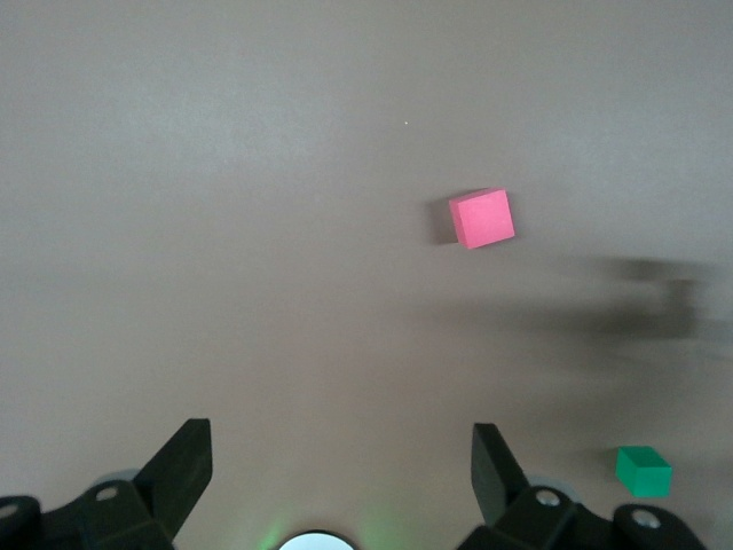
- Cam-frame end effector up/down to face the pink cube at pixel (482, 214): Up.
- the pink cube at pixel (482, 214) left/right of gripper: Right.
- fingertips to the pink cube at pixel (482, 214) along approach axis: 38.3 cm.
